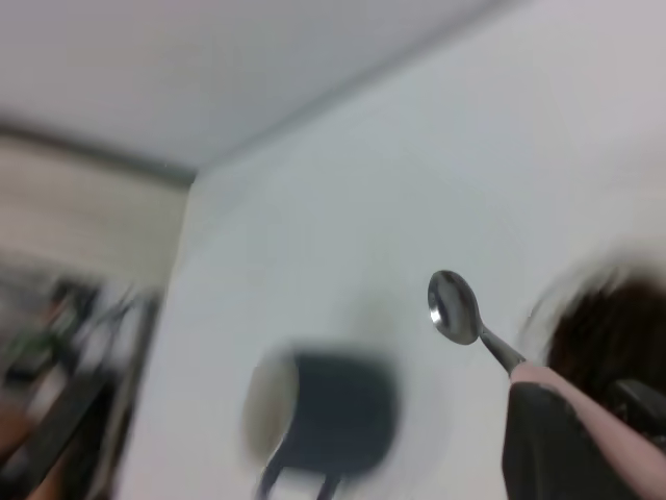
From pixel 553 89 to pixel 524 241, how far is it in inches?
3.74

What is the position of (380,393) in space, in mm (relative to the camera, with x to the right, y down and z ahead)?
(37, 96, 443)

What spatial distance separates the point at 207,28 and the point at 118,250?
19.60 inches

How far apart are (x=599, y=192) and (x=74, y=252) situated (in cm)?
80.0

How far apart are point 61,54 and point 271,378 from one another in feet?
1.49

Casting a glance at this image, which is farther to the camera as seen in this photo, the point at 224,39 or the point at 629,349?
the point at 224,39

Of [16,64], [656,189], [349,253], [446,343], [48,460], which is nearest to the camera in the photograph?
[656,189]

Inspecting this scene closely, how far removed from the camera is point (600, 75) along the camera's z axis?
360mm

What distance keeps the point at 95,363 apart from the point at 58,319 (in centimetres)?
59.8

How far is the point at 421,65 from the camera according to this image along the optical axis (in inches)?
20.40

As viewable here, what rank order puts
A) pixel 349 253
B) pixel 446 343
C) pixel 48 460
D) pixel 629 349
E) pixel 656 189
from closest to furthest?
pixel 629 349 → pixel 656 189 → pixel 446 343 → pixel 349 253 → pixel 48 460

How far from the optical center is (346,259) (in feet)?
1.82

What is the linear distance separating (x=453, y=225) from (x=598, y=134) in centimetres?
11.8

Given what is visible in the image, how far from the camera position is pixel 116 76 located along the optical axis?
70.9 cm

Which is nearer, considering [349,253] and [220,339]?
[349,253]

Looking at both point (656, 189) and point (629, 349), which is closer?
point (629, 349)

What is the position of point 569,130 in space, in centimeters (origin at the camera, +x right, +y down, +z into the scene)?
(14.1, -7.3, 37.1)

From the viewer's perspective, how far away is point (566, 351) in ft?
0.85

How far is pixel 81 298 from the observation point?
6.088 ft

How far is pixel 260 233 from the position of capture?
73.0 cm

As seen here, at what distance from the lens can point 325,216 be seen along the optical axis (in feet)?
1.99

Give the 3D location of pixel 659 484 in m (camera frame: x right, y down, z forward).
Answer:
(0.056, 0.039, 0.108)

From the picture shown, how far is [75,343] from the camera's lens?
5.851 feet
